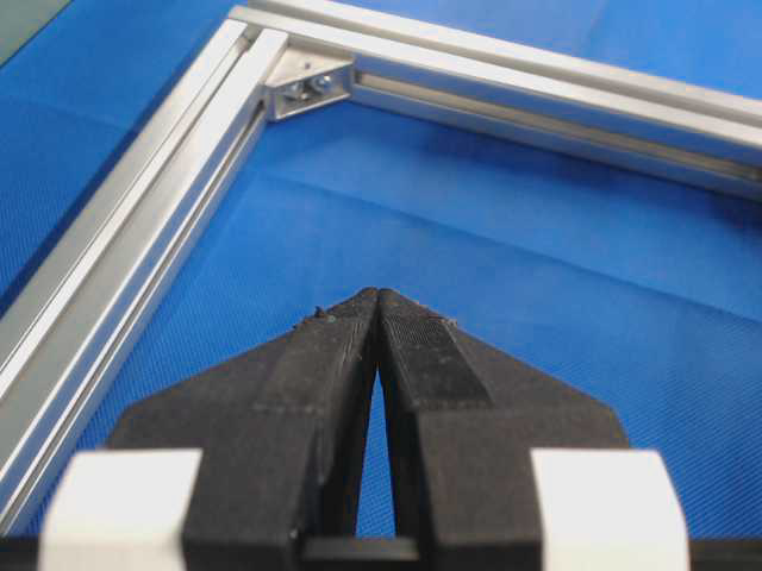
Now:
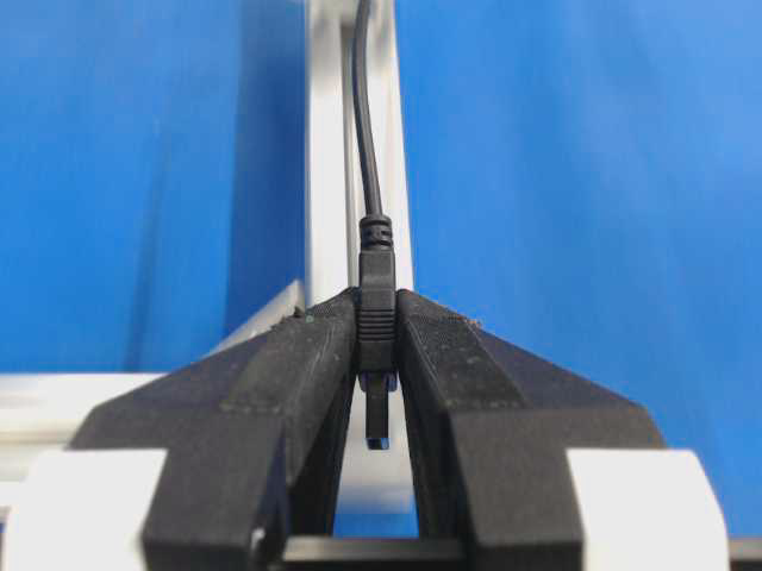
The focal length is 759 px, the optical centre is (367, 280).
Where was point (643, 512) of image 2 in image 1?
on the gripper
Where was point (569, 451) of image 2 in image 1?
on the gripper
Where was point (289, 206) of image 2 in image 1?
out of view
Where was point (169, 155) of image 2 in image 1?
out of view
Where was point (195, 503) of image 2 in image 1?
on the gripper
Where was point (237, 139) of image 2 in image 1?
out of view
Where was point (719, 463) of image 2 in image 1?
out of view
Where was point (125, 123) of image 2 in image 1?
out of view
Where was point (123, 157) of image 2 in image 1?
out of view
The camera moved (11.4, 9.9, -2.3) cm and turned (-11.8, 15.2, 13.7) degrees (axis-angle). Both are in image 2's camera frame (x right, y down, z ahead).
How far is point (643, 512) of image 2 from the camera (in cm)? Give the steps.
Match in image 1: it moves with the camera, so can't triangulate
Estimated depth ≈ 6.3 cm
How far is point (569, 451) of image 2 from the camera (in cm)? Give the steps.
Match in image 1: it moves with the camera, so can't triangulate
Estimated depth ≈ 6.9 cm
